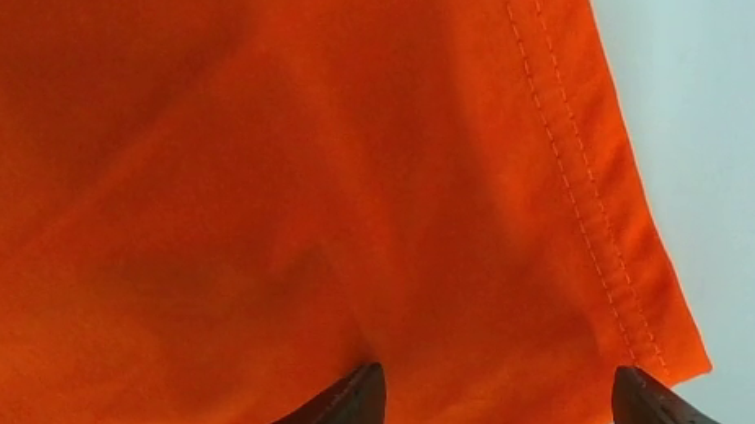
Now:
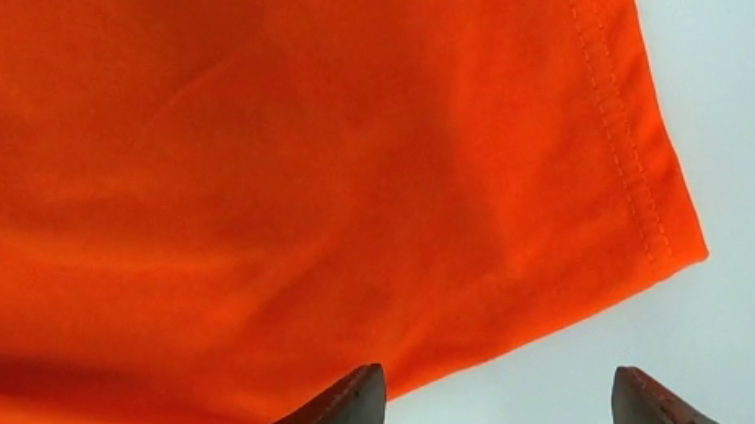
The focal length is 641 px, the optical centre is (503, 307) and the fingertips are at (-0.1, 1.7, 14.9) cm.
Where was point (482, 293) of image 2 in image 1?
out of view
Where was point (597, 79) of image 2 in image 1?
[571, 177]
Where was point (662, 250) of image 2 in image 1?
[658, 369]
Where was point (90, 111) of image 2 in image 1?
out of view
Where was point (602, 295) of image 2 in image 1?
[589, 420]
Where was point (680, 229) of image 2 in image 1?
[679, 345]
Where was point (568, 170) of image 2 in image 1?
[540, 285]
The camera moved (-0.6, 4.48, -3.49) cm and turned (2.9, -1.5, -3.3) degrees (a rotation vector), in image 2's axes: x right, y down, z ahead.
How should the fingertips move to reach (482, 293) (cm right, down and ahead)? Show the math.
In image 1: out of view, so can't triangulate
Depth ≈ 20.3 cm
Right of the camera = (x − centre x) × depth ÷ focal length = (482 − 503) × 20.3 ÷ 641 = -0.7 cm
Down from the camera = (y − centre y) × depth ÷ focal length = (293 − 307) × 20.3 ÷ 641 = -0.4 cm
Offset = (right, down, depth) − fingertips = (-0.7, -0.4, 20.3) − (-0.1, 1.7, 14.9) = (-0.6, -2.1, 5.4) cm
Is that point where the fingertips would close? no
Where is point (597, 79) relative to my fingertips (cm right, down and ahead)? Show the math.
In image 1: (571, 177)
Lens distortion: small
Corrected for the turn = (571, 177) rotated by (-2.9, 1.5, 3.3) degrees = (594, 215)
Disparity in y = 215 − 79 = 136 px
Pixels from centre = 215 − 307 = -92 px
Depth = (focal length × move down − pixels from centre × move ahead) ÷ disparity = (641 × 4.48 − (-92) × (-3.49)) ÷ 136 = (2871.68 − 321.08) ÷ 136 = 2550.6 ÷ 136 = 18.8 cm
Right of the camera = (x − centre x) × depth ÷ focal length = (597 − 503) × 18.8 ÷ 641 = 2.8 cm
Down from the camera = (y − centre y) × depth ÷ focal length = (79 − 307) × 18.8 ÷ 641 = -6.7 cm
Offset = (right, down, depth) − fingertips = (2.8, -6.7, 18.8) − (-0.1, 1.7, 14.9) = (2.9, -8.4, 3.9) cm
Is that point where the fingertips would close? no
